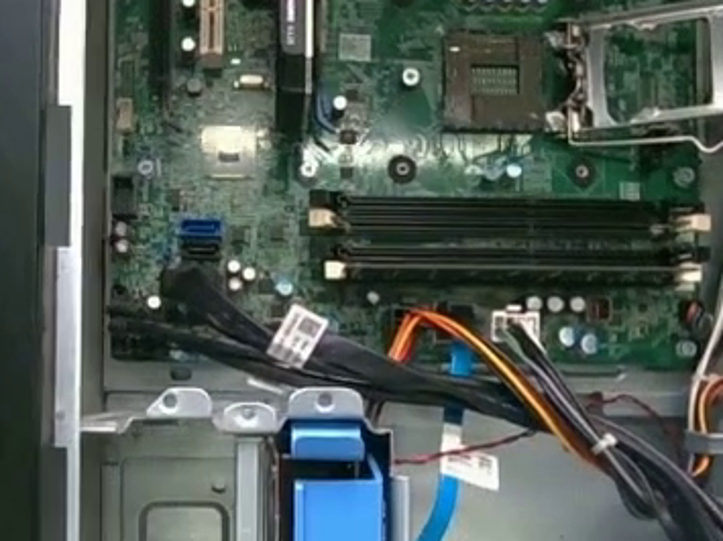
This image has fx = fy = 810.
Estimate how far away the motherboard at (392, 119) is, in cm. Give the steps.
True span: about 22.3 cm
Edges: (113, 119), (673, 119)
Apparent span = 673 - 113 = 560 px
Distance from the camera = focal length * true span / apparent span = 810 * 22.3 / 560 = 32.3 cm
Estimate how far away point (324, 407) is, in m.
0.19
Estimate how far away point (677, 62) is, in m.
0.33
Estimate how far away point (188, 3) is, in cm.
32.4
